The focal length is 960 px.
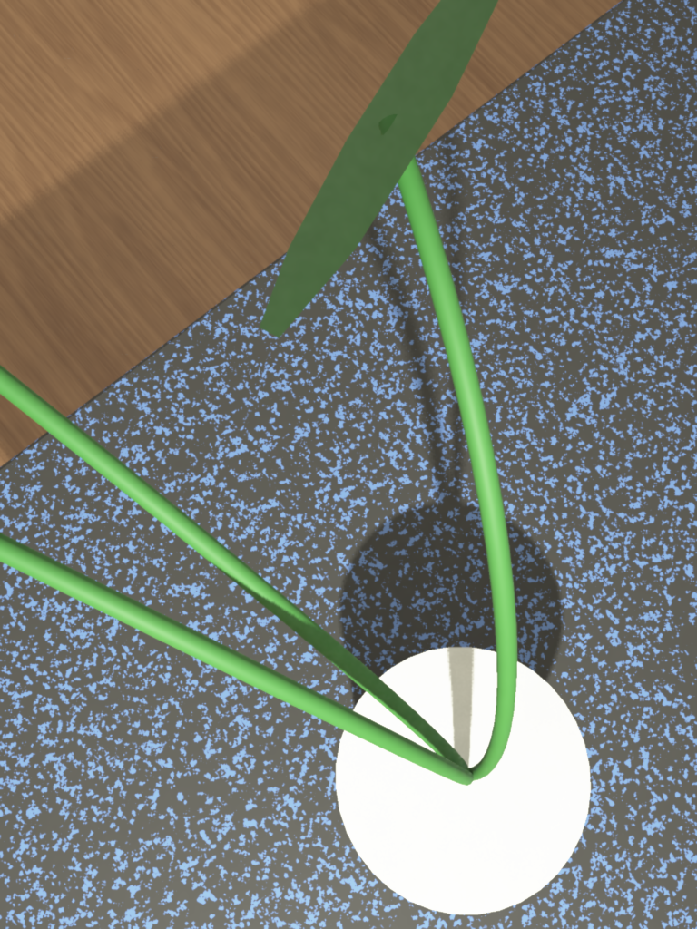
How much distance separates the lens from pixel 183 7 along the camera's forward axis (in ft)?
3.847

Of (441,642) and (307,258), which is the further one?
(441,642)

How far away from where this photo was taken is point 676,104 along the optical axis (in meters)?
0.455

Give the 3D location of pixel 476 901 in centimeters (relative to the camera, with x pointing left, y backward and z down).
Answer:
(-4.0, -29.8, 13.6)

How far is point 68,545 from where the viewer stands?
39.8cm

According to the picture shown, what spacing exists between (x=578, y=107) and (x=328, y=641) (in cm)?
35.5

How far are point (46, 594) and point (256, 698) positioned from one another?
96 millimetres

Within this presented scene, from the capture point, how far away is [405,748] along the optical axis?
19.1 cm

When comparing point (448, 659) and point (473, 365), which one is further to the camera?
point (448, 659)

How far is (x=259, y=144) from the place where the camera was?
1.128 metres

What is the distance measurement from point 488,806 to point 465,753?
18 millimetres

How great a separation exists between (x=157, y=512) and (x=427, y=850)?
0.184 meters

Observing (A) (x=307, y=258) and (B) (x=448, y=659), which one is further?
(B) (x=448, y=659)

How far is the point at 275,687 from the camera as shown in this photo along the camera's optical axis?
0.165 meters

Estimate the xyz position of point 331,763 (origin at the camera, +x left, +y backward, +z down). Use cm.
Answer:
(0.7, -37.8, 11.8)

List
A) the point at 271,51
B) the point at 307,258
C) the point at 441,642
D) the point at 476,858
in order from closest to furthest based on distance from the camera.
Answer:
the point at 307,258 < the point at 476,858 < the point at 441,642 < the point at 271,51

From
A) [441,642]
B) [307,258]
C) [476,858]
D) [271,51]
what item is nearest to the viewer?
[307,258]

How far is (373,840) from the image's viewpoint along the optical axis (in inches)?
11.89

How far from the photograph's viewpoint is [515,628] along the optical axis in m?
0.174

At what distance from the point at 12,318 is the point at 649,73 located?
80.1 cm

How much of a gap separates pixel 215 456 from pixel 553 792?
0.632 feet

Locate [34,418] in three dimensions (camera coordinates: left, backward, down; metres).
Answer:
(0.054, -0.165, -0.008)

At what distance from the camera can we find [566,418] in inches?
16.35
